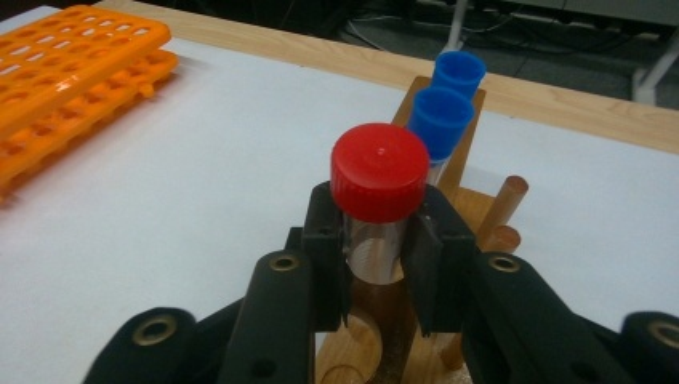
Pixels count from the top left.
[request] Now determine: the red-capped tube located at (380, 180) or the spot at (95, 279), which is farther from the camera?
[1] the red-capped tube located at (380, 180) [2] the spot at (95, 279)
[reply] 2
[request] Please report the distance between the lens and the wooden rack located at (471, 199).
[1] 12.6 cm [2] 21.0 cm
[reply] 2
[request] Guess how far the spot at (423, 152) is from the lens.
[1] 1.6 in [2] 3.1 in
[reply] 2
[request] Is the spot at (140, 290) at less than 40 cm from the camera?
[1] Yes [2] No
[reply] 1
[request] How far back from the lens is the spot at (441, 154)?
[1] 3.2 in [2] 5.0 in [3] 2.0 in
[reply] 1
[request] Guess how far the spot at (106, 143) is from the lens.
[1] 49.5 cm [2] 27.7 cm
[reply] 2
